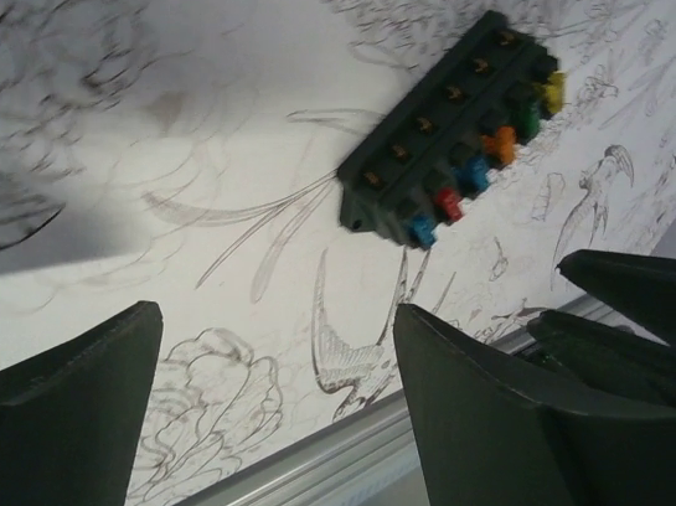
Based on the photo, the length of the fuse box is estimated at 101 millimeters.
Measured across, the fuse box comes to 47 millimeters.
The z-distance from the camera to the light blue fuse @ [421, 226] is 192 millimeters.
